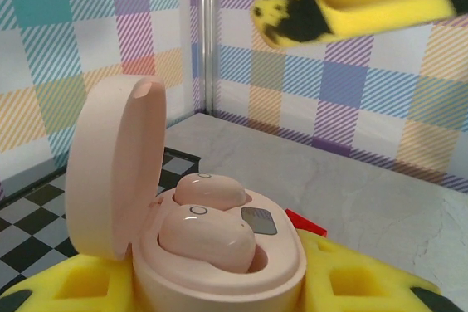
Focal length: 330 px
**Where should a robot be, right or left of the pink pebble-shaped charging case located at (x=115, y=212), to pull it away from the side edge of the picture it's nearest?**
right

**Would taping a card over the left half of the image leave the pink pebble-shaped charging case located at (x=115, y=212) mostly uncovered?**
no

